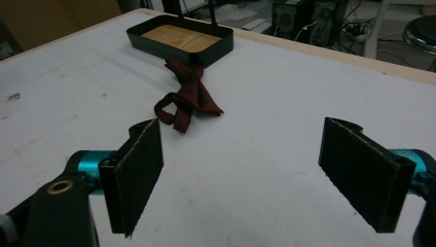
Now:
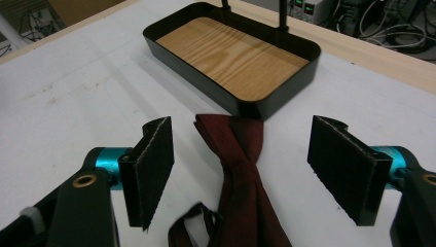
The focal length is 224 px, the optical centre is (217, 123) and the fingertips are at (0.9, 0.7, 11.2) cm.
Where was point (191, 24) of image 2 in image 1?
[158, 28]
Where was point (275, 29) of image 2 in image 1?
[209, 25]
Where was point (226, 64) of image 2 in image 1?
[182, 45]
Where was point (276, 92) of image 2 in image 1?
[208, 49]
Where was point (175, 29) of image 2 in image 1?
[148, 31]
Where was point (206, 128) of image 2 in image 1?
[171, 64]
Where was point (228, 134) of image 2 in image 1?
[184, 67]
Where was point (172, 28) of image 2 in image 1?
[146, 30]
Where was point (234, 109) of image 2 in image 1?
[187, 60]
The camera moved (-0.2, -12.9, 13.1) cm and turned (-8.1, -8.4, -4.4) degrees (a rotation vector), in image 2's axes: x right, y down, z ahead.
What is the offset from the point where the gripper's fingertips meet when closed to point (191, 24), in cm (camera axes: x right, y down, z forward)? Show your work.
Same point in image 1: (158, 28)
Lens distortion: small
With the camera's turn undone = (158, 28) rotated by (8.1, 8.4, 4.4) degrees = (198, -12)
Parallax in y = -12 - 24 = -36 px
Pixels from centre = -12 - 123 = -135 px
Depth = (focal length * move down - pixels from centre * move ahead) / parallax = (224 * (-12.9) - (-135) * 13.1) / (-36) = (-2889.6 - (-1768.5)) / (-36) = -1121.1 / (-36) = 31.1 cm
Right of the camera = (x - centre x) * depth / focal length = (191 - 217) * 31.1 / 224 = -3.6 cm
Down from the camera = (y - centre y) * depth / focal length = (24 - 123) * 31.1 / 224 = -13.7 cm
Offset = (right, down, depth) - fingertips = (-3.6, -13.7, 31.1) - (0.9, 0.7, 11.2) = (-4.5, -14.4, 19.9) cm
Between the fingers? no
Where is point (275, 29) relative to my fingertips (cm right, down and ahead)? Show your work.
Same point in image 1: (209, 25)
Lens distortion: small
With the camera's turn undone = (209, 25) rotated by (8.1, 8.4, 4.4) degrees = (252, -16)
Parallax in y = -16 - 29 = -45 px
Pixels from centre = -16 - 123 = -139 px
Depth = (focal length * move down - pixels from centre * move ahead) / parallax = (224 * (-12.9) - (-139) * 13.1) / (-45) = (-2889.6 - (-1820.9)) / (-45) = -1068.7 / (-45) = 23.7 cm
Right of the camera = (x - centre x) * depth / focal length = (275 - 217) * 23.7 / 224 = 6.1 cm
Down from the camera = (y - centre y) * depth / focal length = (29 - 123) * 23.7 / 224 = -9.9 cm
Offset = (right, down, depth) - fingertips = (6.1, -9.9, 23.7) - (0.9, 0.7, 11.2) = (5.2, -10.6, 12.5) cm
Between the fingers? no
